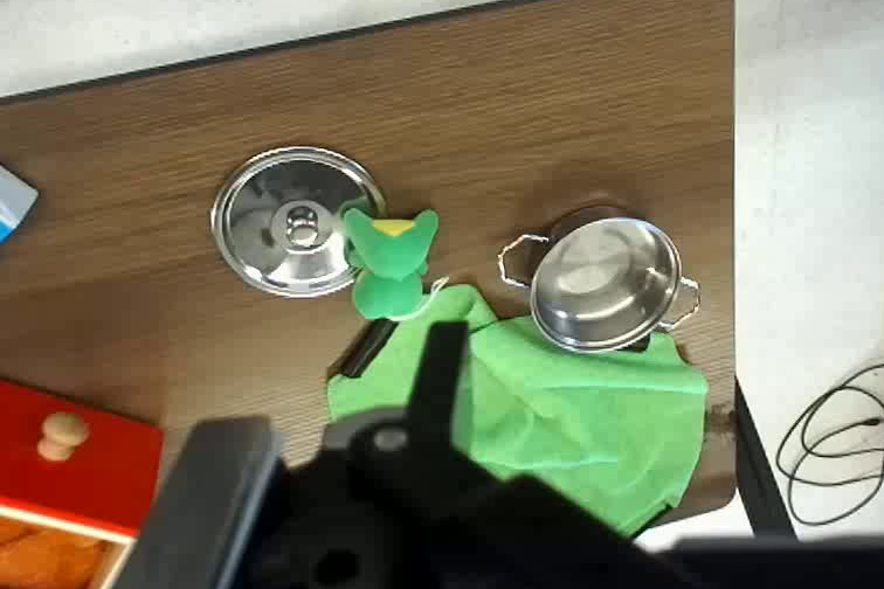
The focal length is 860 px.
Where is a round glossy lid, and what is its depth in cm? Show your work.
Pixel: (266, 236)
Opposite edges: (222, 187), (345, 241)
Apparent span = √((345 - 222)² + (241 - 187)²) = 134 px
Actual span ≈ 7.5 cm
Depth = focal length · actual span / apparent span = 860 · 7.5 / 134 = 48.1 cm
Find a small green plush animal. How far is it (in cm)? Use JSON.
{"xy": [388, 261], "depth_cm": 49.4}
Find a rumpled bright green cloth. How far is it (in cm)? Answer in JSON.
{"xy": [563, 408], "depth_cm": 58.8}
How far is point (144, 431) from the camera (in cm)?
54.5
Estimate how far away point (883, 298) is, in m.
1.519
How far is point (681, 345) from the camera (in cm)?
62.3
